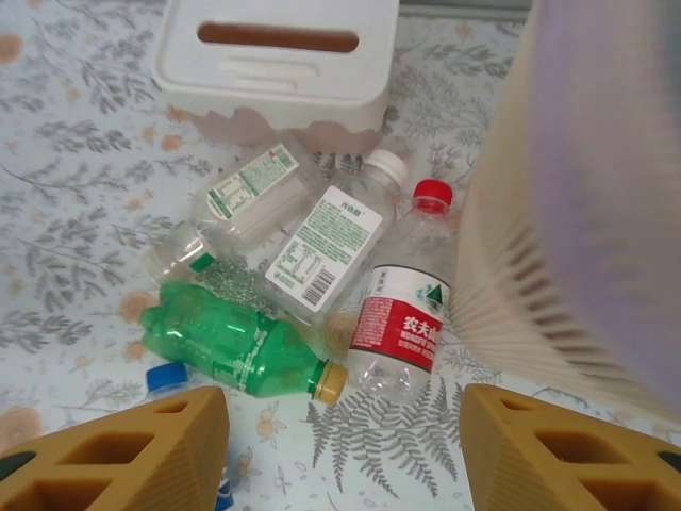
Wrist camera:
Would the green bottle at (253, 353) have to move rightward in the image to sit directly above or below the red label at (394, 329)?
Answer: yes
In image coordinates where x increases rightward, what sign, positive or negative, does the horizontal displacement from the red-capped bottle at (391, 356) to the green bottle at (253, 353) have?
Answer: negative
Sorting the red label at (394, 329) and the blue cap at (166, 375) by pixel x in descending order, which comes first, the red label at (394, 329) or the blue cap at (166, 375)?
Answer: the red label
